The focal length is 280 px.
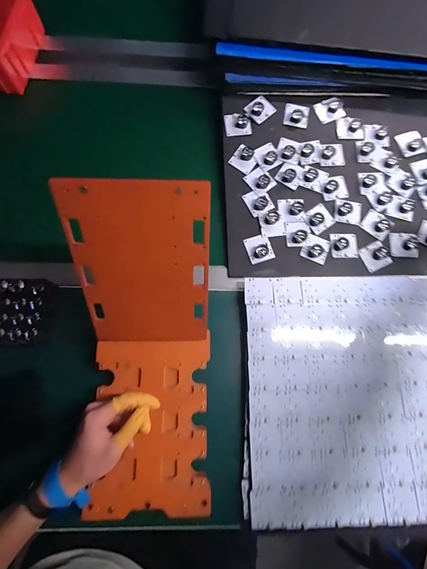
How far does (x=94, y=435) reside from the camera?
0.34 m

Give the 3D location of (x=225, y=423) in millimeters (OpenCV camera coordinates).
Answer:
(23, 268, 548)

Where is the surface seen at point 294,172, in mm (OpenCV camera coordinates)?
(149, -208, 527)

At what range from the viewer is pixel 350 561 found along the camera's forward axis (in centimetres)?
70.1

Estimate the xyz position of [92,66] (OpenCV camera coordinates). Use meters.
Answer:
(-0.275, -0.497, 0.648)

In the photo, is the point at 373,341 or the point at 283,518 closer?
the point at 283,518

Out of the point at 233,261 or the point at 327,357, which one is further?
the point at 233,261

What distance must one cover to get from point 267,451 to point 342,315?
0.24 metres

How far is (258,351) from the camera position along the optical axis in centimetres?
44.8

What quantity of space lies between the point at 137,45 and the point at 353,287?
69.6cm

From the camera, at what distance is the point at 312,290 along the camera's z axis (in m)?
0.48

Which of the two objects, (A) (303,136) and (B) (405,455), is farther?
(A) (303,136)

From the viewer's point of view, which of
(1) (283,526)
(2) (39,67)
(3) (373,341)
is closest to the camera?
(1) (283,526)

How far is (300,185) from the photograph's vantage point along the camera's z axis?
0.53 metres

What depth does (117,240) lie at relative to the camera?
33.3 centimetres

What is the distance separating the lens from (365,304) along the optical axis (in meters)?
0.47

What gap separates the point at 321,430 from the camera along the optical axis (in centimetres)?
42.2

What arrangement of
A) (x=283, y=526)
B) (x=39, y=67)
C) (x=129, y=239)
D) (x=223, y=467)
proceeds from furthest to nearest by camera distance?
(x=39, y=67)
(x=223, y=467)
(x=283, y=526)
(x=129, y=239)

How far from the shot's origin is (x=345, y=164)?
0.54 m

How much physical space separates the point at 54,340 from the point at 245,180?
42.5cm

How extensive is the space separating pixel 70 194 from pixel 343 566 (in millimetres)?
1011

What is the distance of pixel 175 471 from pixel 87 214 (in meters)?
0.35

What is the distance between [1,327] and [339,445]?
1.740 feet
